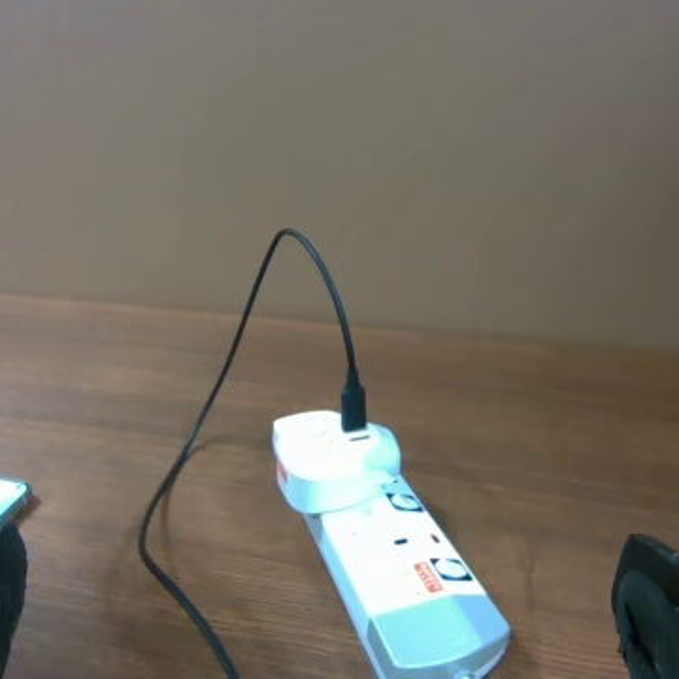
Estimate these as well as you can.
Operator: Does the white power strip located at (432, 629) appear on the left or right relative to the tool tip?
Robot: right
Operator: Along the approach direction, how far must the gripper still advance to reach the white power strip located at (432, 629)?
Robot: around 12.6 centimeters
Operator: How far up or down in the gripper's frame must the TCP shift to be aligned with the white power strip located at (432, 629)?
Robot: down: 16.5 centimeters
